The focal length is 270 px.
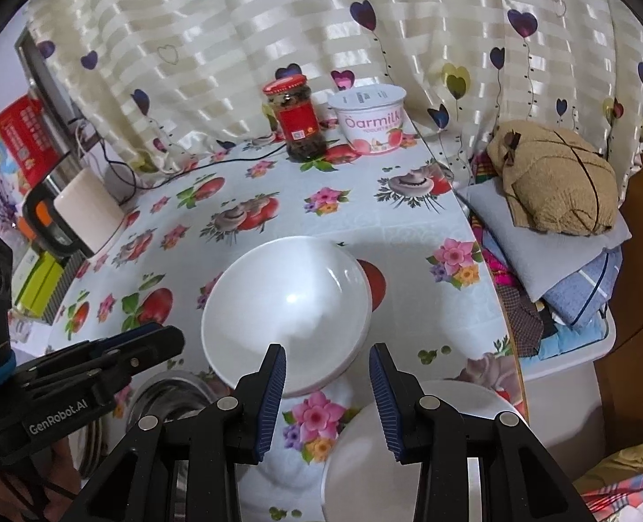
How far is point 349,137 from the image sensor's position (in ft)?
1.225

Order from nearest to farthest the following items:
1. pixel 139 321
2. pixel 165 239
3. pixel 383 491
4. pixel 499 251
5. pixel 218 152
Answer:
pixel 383 491 → pixel 139 321 → pixel 165 239 → pixel 499 251 → pixel 218 152

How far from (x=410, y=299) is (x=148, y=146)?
0.653 metres

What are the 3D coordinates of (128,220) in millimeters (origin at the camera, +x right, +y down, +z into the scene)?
(-445, -103, 510)

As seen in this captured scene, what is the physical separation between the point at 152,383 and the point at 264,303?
0.410 ft

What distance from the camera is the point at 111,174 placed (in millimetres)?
521

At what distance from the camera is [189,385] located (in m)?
0.176

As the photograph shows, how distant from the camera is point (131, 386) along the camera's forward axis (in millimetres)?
230

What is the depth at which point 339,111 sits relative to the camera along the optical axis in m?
0.336

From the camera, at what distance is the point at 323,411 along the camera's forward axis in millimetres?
177

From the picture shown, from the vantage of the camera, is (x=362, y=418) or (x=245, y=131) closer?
(x=362, y=418)

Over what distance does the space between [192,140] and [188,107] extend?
9.1cm

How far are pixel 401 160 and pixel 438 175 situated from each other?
0.230ft

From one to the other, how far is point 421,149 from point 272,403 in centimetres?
37.7

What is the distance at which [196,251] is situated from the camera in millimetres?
340

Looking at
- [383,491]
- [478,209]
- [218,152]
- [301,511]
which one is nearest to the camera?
[383,491]

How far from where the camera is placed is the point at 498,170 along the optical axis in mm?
431

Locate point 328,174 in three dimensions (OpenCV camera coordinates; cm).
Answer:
(1.0, -12.3, 37.0)

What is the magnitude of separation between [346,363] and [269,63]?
0.476m

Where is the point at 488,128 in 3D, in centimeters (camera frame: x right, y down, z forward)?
(33.5, -27.8, 42.9)

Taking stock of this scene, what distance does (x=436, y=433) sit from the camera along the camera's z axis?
58 mm

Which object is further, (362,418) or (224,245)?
(224,245)

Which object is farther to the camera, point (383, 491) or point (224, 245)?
point (224, 245)
